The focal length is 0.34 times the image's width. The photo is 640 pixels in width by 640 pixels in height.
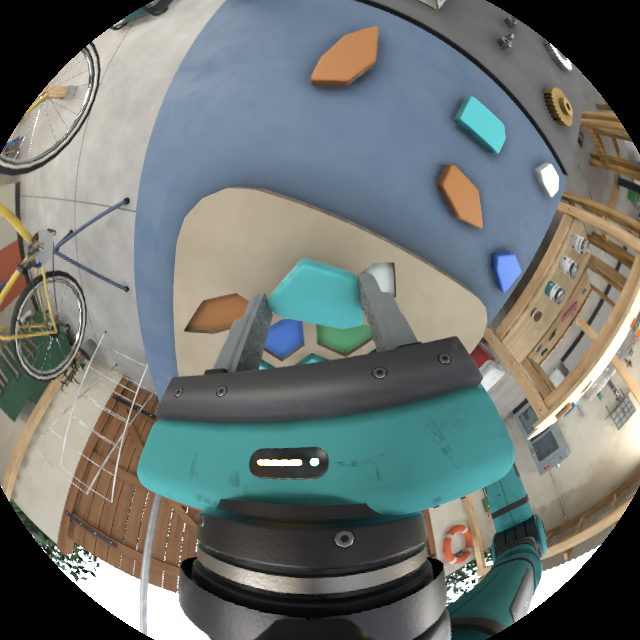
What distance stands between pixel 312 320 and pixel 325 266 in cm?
3.9

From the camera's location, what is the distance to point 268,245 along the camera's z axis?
0.169m

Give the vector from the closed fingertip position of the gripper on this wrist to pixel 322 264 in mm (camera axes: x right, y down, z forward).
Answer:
(7, -19, -13)

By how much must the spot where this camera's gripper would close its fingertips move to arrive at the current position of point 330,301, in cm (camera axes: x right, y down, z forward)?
(1.2, 0.5, -0.8)

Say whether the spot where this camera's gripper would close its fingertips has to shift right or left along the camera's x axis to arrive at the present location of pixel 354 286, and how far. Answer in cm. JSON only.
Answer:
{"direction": "right", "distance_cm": 2.7}

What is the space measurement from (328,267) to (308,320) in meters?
0.040

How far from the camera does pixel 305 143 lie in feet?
0.473

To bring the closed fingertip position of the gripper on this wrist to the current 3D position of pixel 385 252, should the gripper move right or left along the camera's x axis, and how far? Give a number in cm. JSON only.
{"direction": "right", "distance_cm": 6.1}

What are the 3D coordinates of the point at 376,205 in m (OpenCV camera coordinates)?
(0.053, -0.107, 0.178)

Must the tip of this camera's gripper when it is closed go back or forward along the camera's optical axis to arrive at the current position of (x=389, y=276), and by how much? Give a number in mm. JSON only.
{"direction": "forward", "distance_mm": 42}

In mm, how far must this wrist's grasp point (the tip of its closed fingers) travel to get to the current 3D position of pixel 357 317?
35

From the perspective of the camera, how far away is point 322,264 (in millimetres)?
138

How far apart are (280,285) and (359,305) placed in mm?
55

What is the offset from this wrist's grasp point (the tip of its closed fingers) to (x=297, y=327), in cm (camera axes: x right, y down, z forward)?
(-1.8, 2.5, 7.3)

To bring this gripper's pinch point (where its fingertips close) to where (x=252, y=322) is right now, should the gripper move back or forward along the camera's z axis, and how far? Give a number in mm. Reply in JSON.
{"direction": "back", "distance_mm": 32}

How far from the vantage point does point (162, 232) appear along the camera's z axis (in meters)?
0.180

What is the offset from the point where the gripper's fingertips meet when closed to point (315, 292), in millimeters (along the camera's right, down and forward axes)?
(2, -1, -12)

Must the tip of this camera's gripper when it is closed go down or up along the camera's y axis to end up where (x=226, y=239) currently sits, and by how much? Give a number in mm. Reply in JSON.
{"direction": "up", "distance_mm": 51}

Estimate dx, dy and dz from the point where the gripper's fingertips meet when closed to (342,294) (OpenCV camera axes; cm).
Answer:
(2.0, 0.1, -1.1)

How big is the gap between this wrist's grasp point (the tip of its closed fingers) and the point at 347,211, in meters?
0.093
